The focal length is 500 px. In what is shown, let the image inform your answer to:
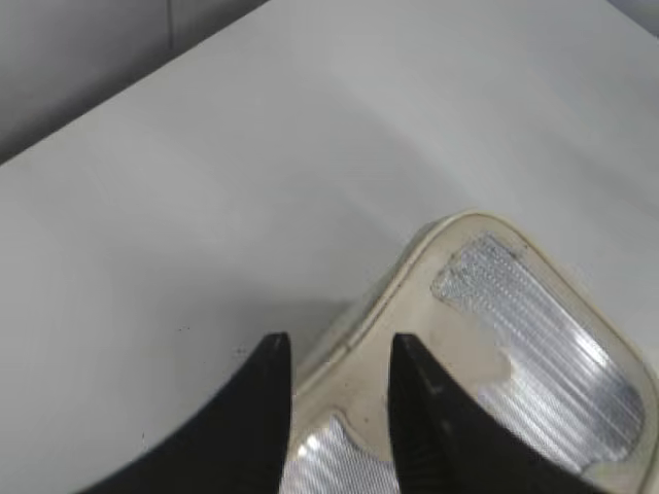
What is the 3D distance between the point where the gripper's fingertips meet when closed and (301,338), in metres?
0.228

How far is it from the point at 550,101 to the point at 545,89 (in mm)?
15

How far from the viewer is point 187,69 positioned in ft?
1.359

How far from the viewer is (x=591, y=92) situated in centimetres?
52.7

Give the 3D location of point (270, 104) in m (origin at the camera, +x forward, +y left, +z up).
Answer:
(0.420, 0.049, 0.104)

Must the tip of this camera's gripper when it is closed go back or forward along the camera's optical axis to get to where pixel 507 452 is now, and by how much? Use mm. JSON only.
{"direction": "back", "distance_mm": 48}

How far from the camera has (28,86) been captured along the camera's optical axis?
0.368m

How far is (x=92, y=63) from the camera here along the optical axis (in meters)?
0.406

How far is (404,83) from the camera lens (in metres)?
0.467

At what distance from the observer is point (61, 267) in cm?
32.5

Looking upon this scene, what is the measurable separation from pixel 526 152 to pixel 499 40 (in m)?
0.137

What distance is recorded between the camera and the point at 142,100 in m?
0.392

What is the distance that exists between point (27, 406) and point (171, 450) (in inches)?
10.70

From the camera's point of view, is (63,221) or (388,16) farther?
(388,16)

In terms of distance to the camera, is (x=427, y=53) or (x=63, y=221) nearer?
(x=63, y=221)

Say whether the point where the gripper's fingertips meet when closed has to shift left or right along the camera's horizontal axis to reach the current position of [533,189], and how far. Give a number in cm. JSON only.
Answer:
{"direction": "right", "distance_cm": 17.8}

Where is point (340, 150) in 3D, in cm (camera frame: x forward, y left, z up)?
(41.7, -0.9, 6.6)

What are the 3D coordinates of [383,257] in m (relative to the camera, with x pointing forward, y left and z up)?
(0.386, -0.041, -0.021)

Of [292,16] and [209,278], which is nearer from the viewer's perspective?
[209,278]

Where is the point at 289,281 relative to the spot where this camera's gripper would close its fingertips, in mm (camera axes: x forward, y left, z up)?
(239, 31, -1)

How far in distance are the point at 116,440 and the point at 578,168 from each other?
436mm

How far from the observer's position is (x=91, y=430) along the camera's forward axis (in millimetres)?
292

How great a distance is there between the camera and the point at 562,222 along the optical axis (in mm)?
443

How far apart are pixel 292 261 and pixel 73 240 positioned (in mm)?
145

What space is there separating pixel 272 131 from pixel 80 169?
0.143 metres
